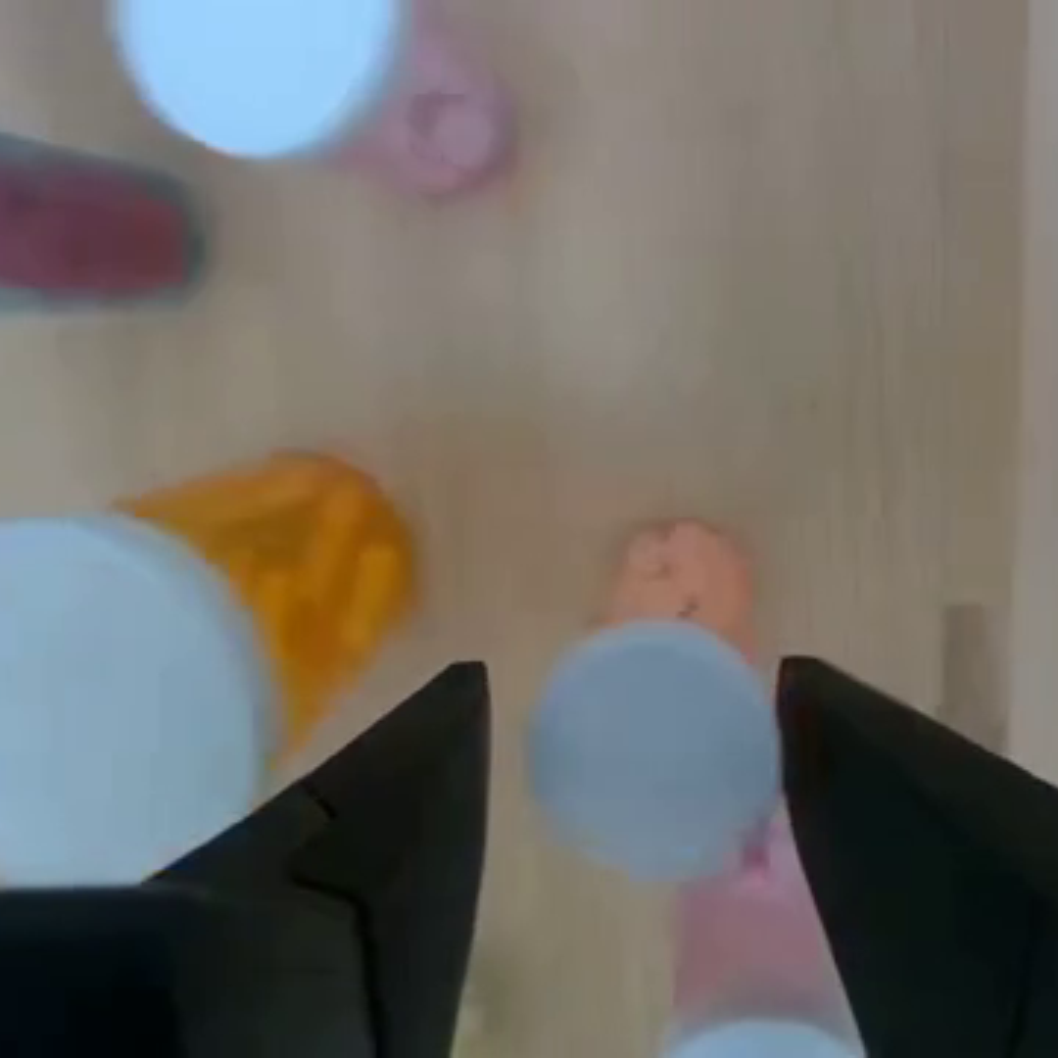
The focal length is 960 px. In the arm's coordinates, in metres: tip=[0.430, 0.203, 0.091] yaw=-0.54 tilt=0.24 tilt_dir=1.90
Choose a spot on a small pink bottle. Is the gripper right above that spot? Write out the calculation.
Small pink bottle: at (342, 83)
Where the gripper would land: (632, 704)
Error right in the image ≈ -0.026 m
Error up in the image ≈ 0.064 m
Image right, in the arm's axes = (cos(yaw), sin(yaw)) = (cos(-0.54), sin(-0.54)) = (0.858, -0.514)
Image up, in the arm's axes = (-sin(yaw), cos(yaw)) = (0.514, 0.858)
Move = error right · image right + error up · image up = -0.026 · (0.858, -0.514) + 0.064 · (0.514, 0.858) = (0.011, 0.068) m
New position = tip + move = (0.430, 0.203) + (0.011, 0.068) = (0.441, 0.271) m
Distance to move = √(0.011² + 0.068²) = 0.069 m
Lined up (within 0.02 m)? 0.069 ≥ 0.02, so no
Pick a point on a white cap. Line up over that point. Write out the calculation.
White cap: at (74, 689)
Where the gripper would land: (632, 704)
Error right in the image ≈ -0.055 m
Error up in the image ≈ 0.007 m
Image right, in the arm's axes = (cos(yaw), sin(yaw)) = (cos(-0.54), sin(-0.54)) = (0.858, -0.514)
Image up, in the arm's axes = (-sin(yaw), cos(yaw)) = (0.514, 0.858)
Move = error right · image right + error up · image up = -0.055 · (0.858, -0.514) + 0.007 · (0.514, 0.858) = (-0.044, 0.034) m
New position = tip + move = (0.430, 0.203) + (-0.044, 0.034) = (0.386, 0.237) m
Distance to move = √((-0.044)² + 0.034²) = 0.056 m
Lined up before the move (within 0.02 m)? 0.056 ≥ 0.02, so no
